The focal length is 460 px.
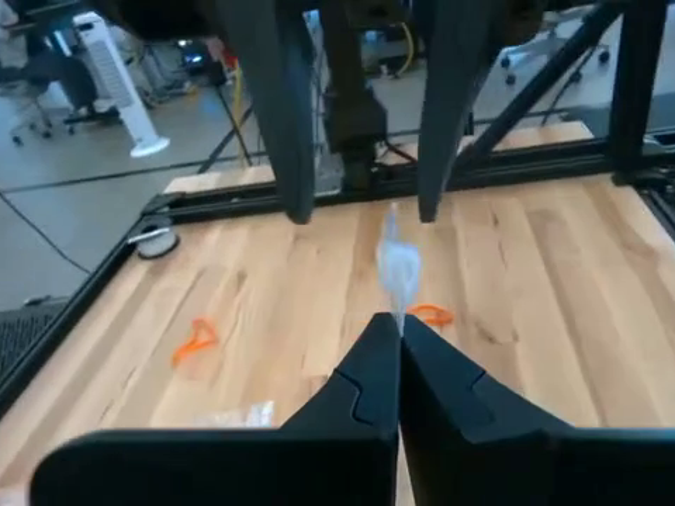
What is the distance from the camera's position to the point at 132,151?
365.4 centimetres

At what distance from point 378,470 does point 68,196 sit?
12.019 feet

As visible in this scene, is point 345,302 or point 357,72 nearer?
point 345,302

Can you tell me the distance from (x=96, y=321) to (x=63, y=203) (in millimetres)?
2942

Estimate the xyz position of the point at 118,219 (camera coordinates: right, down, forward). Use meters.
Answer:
(-1.273, -0.192, 2.694)

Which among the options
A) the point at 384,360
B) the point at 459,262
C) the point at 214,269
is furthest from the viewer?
the point at 214,269

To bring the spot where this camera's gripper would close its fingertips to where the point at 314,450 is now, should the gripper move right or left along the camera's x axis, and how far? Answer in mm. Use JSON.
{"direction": "left", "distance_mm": 16}

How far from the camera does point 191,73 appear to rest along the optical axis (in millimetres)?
4491

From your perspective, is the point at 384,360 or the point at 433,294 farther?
the point at 433,294

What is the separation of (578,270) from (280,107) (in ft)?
1.506

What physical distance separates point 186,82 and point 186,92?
93 mm

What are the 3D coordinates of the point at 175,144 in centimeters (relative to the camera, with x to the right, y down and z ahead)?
(-125.7, -84.4, 357.7)

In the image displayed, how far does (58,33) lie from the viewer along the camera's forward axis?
3.816 m

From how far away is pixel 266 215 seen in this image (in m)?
0.725

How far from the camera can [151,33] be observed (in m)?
0.150

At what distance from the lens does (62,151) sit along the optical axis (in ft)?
13.375

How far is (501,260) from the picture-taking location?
519 millimetres

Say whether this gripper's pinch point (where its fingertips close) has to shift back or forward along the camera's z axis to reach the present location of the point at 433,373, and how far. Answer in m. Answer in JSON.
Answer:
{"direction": "back", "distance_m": 0.035}

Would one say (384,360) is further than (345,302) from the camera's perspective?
No

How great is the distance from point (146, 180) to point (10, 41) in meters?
2.050

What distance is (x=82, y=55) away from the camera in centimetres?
392.8

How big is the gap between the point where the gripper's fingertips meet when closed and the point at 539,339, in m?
0.361

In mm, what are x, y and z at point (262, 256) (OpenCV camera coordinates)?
(-103, 5, 635)

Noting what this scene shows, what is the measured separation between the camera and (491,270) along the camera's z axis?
0.510m

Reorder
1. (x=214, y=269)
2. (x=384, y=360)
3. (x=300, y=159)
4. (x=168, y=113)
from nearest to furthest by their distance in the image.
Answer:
(x=384, y=360)
(x=300, y=159)
(x=214, y=269)
(x=168, y=113)

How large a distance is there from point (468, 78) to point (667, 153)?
0.629 metres

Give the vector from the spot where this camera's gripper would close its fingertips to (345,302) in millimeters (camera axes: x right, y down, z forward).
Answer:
(-5, 37, 412)
